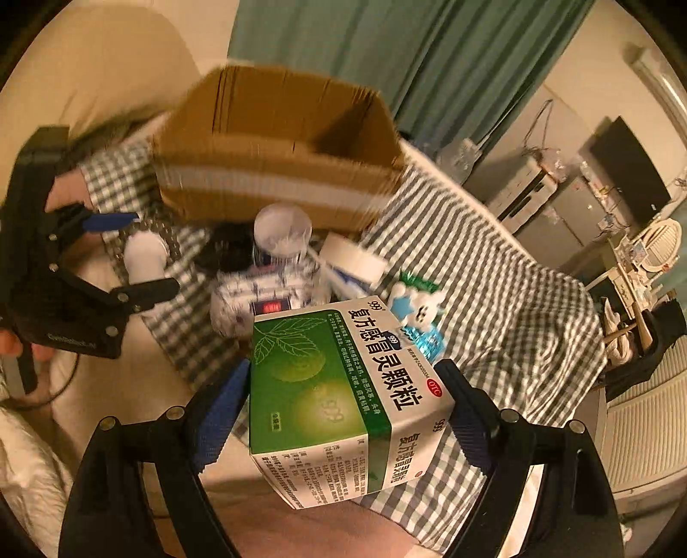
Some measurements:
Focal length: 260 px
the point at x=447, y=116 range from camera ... 170.7 cm
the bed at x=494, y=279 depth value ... 44.5 cm
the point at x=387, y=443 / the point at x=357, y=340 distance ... 5.1 cm
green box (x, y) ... x=339, y=386
